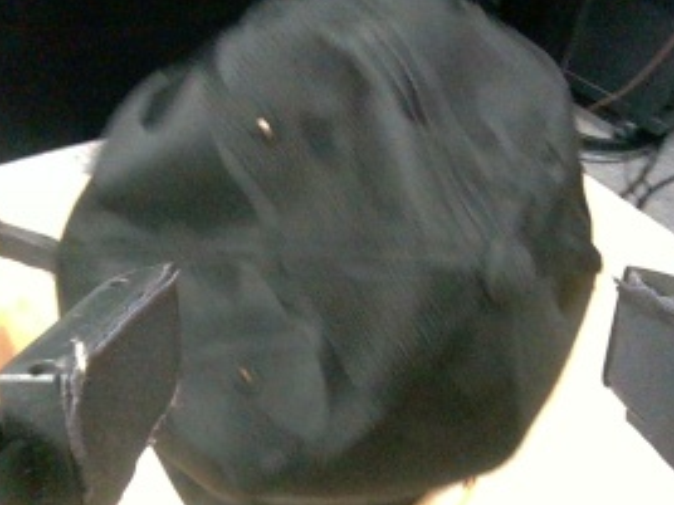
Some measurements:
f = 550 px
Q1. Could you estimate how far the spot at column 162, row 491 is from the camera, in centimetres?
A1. About 30.8 centimetres.

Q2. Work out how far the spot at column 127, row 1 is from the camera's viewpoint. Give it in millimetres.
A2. About 1006 millimetres.

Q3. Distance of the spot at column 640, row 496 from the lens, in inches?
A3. About 12.1 inches.

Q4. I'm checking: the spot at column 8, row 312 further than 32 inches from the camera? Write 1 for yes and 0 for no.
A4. 0

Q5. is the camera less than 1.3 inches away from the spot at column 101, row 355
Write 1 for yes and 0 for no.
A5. 0

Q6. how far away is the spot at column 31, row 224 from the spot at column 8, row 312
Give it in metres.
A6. About 0.093 metres.

